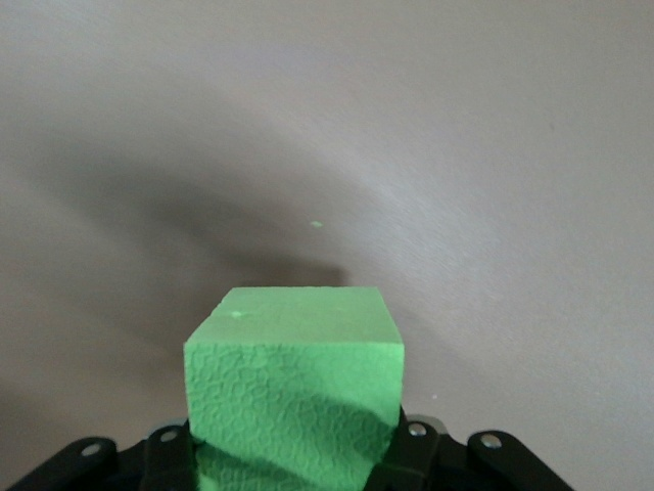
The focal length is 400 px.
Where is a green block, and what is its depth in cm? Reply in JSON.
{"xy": [293, 368], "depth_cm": 10.8}
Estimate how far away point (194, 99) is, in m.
0.180
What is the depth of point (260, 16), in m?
0.177
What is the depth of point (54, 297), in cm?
18.8
